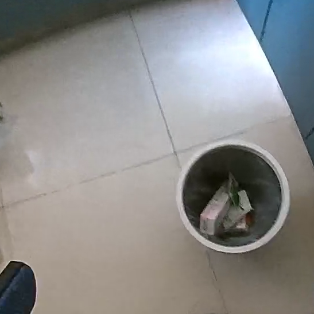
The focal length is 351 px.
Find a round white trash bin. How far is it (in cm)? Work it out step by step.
Position in the image: (278, 169)
Edge pixels: (177, 182), (288, 212)
Size in pixels = sqrt((288 - 177)^2 + (212 - 182)^2) = 115 px
Physical size: about 25.2 cm
Depth = focal length * physical size / size in pixels = 351 * 25.2 / 115 = 76.9 cm
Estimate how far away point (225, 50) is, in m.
1.11
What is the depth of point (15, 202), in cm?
101.2
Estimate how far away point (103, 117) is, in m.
1.07
